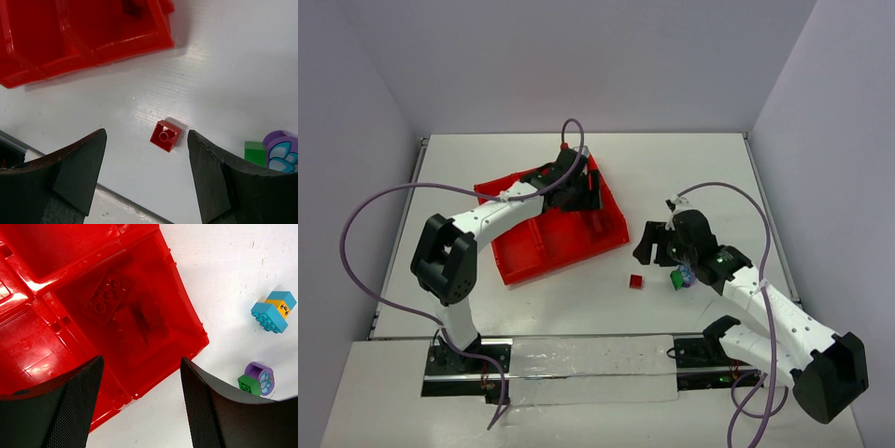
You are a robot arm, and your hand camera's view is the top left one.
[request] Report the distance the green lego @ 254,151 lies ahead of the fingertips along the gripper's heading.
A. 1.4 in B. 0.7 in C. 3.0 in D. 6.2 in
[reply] B
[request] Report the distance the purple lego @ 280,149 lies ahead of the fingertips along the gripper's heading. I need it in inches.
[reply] 0.3 in
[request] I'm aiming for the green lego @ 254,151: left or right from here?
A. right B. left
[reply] A
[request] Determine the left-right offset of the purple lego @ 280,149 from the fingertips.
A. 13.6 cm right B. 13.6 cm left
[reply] A
